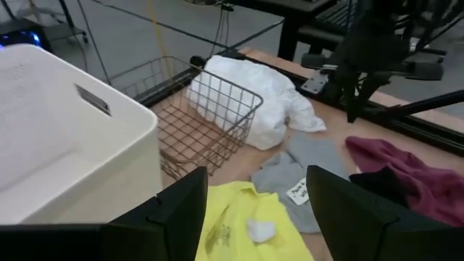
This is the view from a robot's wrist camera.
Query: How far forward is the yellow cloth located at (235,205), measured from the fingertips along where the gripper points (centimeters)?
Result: It's 21.5 cm.
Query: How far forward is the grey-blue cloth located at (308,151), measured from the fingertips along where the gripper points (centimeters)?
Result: It's 36.6 cm.
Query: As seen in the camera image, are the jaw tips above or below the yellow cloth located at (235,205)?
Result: In the camera image, the jaw tips are above the yellow cloth located at (235,205).
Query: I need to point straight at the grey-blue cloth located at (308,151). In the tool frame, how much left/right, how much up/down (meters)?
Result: The in-plane displacement from the gripper axis to the grey-blue cloth located at (308,151) amounts to 0.150 m to the right and 0.156 m down.
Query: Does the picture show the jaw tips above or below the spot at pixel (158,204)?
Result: The jaw tips appear above the spot at pixel (158,204) in the picture.
